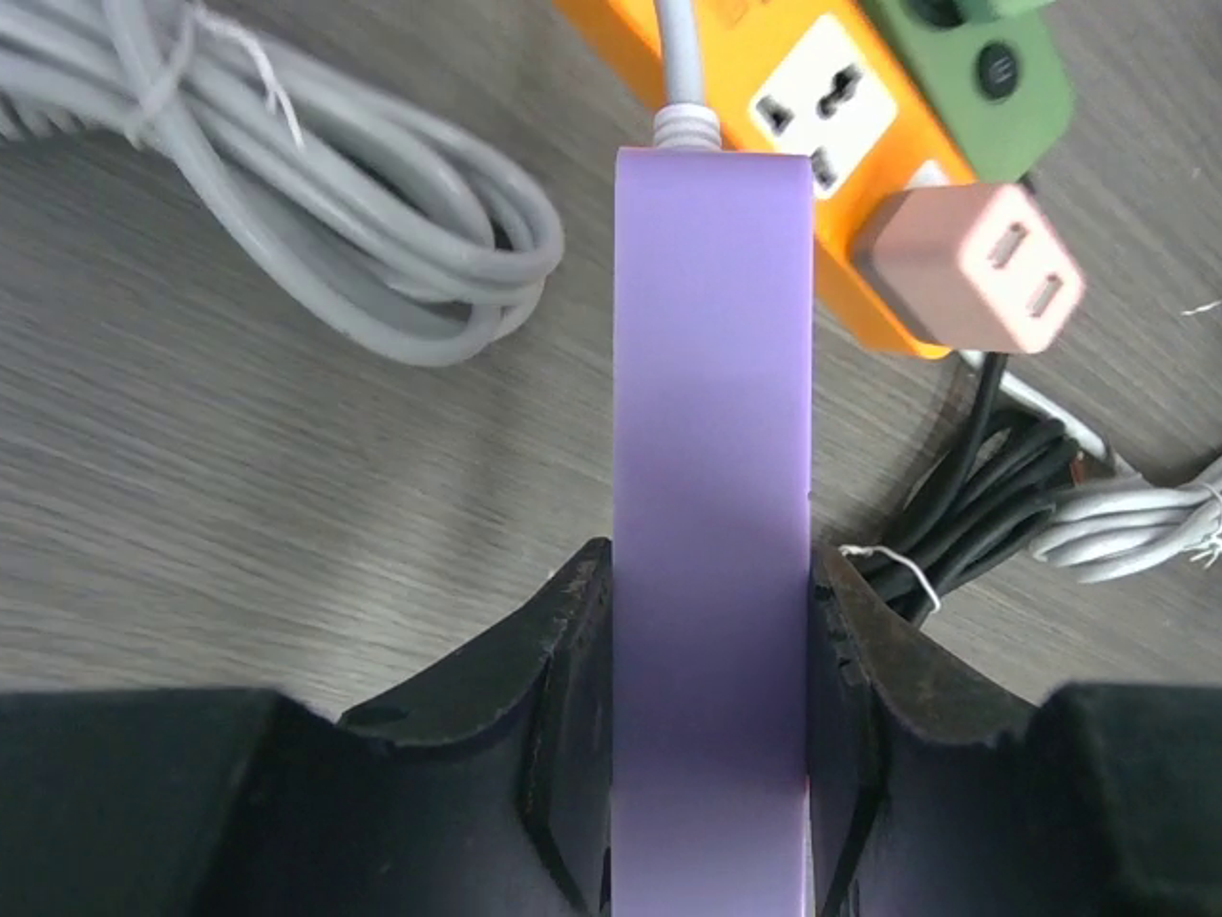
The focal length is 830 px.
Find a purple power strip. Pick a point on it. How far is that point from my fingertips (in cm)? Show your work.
Where the fingertips would meet: at (705, 563), depth ≈ 14.9 cm
Purple power strip: at (709, 325), depth ≈ 12.3 cm
Ahead = object depth - fingertip depth = 12.3 - 14.9 = -2.6 cm
Right of the fingertips ≈ 0.1 cm
Down from the fingertips ≈ -3.8 cm
Distance = √(ahead² + right² + down²) = √((-2.6)² + 0.1² + (-3.8)²) = 4.6 cm
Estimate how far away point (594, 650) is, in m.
0.11
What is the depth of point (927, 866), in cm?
6.0
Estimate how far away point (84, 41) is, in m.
0.16
